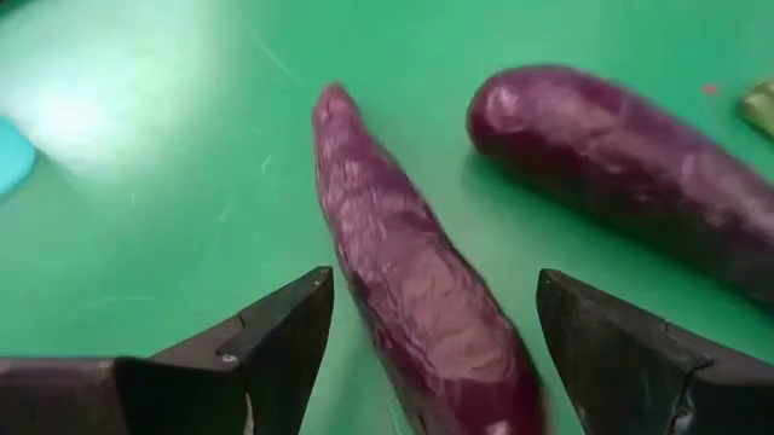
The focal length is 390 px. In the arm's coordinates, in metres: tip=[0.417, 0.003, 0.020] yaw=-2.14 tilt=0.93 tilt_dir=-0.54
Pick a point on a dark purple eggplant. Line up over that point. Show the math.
Dark purple eggplant: at (452, 352)
Going straight down, the gripper lands at: (426, 289)
Gap right in the picture ≈ 0.005 m
Gap up in the picture ≈ -0.021 m
Picture right, in the arm's axes = (cos(yaw), sin(yaw)) = (cos(-2.14), sin(-2.14)) = (-0.539, -0.842)
Picture up, in the arm's axes = (-sin(yaw), cos(yaw)) = (0.842, -0.539)
Move = gap right · picture right + gap up · picture up = 0.005 · (-0.539, -0.842) + (-0.021) · (0.842, -0.539) = (-0.020, 0.007) m
Target = tip + move = (0.417, 0.003) + (-0.020, 0.007) = (0.397, 0.010) m
Length of the move = √((-0.020)² + 0.007²) = 0.021 m
Lined up before moving (within 0.02 m)? 0.021 ≥ 0.02, so no
